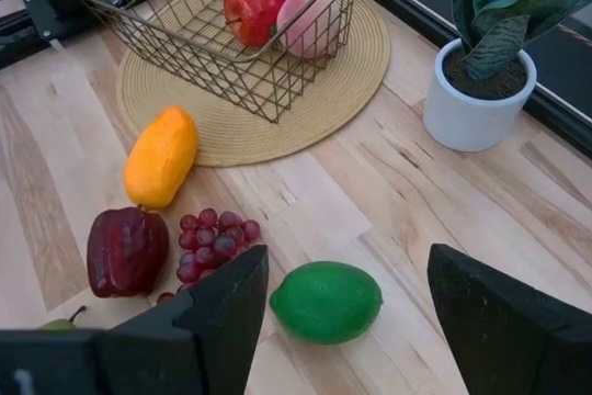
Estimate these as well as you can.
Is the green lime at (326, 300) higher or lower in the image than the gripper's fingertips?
Lower.
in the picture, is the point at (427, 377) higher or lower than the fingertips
Lower.
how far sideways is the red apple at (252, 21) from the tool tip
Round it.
Left by 9cm.
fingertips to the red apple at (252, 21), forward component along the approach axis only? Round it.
39cm.
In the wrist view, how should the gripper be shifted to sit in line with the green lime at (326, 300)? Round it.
Left by 0cm; down by 11cm.
